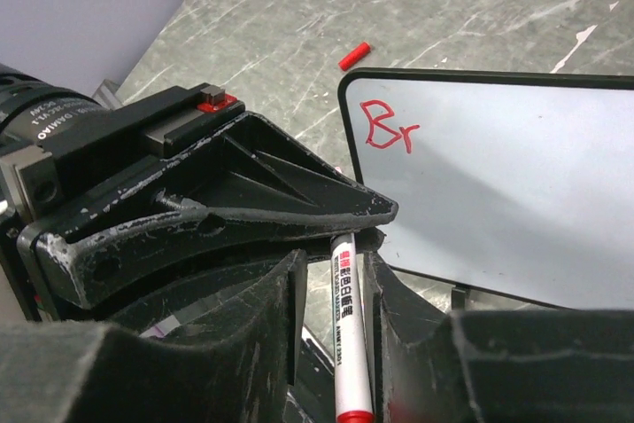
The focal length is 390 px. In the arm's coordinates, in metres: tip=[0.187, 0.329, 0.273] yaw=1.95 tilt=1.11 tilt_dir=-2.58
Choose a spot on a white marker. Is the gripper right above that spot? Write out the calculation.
White marker: at (350, 348)
Going straight down, the gripper lands at: (335, 259)
Gap right in the picture ≈ 0.016 m
Gap up in the picture ≈ -0.029 m
Picture right, in the arm's axes = (cos(yaw), sin(yaw)) = (cos(1.95), sin(1.95)) = (-0.370, 0.929)
Picture up, in the arm's axes = (-sin(yaw), cos(yaw)) = (-0.929, -0.370)
Move = gap right × picture right + gap up × picture up = 0.016 × (-0.370, 0.929) + (-0.029) × (-0.929, -0.370) = (0.021, 0.026) m
Target = tip + move = (0.187, 0.329) + (0.021, 0.026) = (0.208, 0.355) m
Distance to move = √(0.021² + 0.026²) = 0.033 m
Lined up (within 0.02 m)? 0.033 ≥ 0.02, so no
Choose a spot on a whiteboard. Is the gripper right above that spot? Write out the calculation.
Whiteboard: at (548, 172)
Going straight down, the gripper lands at: (335, 259)
Gap right in the picture ≈ 0.094 m
Gap up in the picture ≈ 0.060 m
Picture right, in the arm's axes = (cos(yaw), sin(yaw)) = (cos(1.95), sin(1.95)) = (-0.370, 0.929)
Picture up, in the arm's axes = (-sin(yaw), cos(yaw)) = (-0.929, -0.370)
Move = gap right × picture right + gap up × picture up = 0.094 × (-0.370, 0.929) + 0.060 × (-0.929, -0.370) = (-0.091, 0.065) m
Target = tip + move = (0.187, 0.329) + (-0.091, 0.065) = (0.096, 0.394) m
Distance to move = √((-0.091)² + 0.065²) = 0.112 m
Lined up (within 0.02 m)? 0.112 ≥ 0.02, so no
